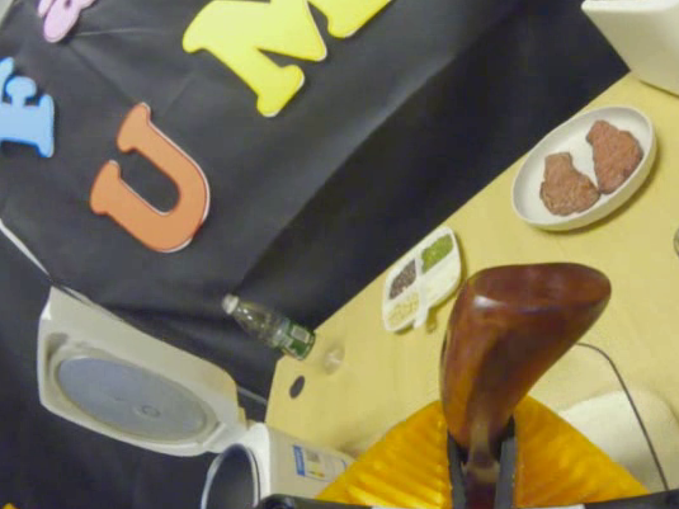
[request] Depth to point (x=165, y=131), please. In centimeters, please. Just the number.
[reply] 78.7
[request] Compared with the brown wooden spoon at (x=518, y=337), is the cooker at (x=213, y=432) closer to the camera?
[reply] no
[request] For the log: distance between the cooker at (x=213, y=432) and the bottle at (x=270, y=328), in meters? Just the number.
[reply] 0.252
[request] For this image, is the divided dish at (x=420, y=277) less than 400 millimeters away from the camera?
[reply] no
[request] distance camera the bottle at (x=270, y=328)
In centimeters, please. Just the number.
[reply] 64.6
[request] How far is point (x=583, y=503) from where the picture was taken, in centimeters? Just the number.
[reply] 6.4
